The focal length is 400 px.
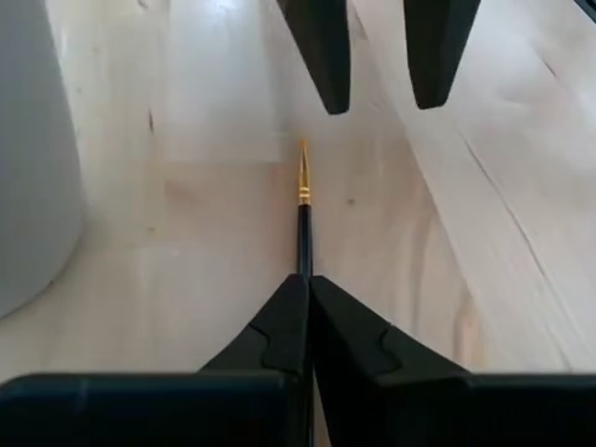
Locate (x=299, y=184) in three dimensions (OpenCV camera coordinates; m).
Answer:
(0.000, -0.013, 0.136)

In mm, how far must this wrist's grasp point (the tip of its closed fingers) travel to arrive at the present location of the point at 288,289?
18

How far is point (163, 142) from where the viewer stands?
0.445ft

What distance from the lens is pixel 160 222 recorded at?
12.0cm

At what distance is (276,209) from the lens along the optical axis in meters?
0.130

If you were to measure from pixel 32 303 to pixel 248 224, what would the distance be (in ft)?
0.211

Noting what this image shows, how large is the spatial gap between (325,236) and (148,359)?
0.063 meters

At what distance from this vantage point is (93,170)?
0.127 metres

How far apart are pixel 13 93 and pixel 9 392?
6.2cm

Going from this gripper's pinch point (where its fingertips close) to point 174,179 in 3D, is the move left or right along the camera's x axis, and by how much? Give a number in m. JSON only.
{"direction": "left", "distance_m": 0.043}

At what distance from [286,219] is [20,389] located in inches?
3.88

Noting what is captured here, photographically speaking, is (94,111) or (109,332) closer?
(109,332)

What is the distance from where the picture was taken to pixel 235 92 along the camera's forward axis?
15.4 cm

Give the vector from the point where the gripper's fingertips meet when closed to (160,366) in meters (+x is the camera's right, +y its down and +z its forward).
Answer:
(-0.038, 0.017, -0.009)

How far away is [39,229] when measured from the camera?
9.3 centimetres

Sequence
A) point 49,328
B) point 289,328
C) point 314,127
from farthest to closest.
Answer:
point 314,127
point 49,328
point 289,328

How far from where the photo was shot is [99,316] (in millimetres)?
105

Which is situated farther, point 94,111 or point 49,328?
point 94,111

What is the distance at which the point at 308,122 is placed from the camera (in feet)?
0.499

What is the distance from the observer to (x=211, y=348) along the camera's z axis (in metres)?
0.105

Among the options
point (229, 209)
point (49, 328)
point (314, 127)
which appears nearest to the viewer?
point (49, 328)

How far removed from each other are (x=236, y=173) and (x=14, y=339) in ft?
0.260

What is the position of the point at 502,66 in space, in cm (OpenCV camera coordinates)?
(9.9, -7.6, 20.2)

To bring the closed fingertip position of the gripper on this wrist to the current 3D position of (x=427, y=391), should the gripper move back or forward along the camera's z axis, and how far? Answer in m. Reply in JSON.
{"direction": "back", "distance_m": 0.069}

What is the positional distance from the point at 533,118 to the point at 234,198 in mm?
142

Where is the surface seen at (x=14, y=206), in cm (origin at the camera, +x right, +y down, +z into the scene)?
(-6.2, -0.4, 8.3)

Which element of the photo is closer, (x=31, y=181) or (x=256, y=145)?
(x=31, y=181)
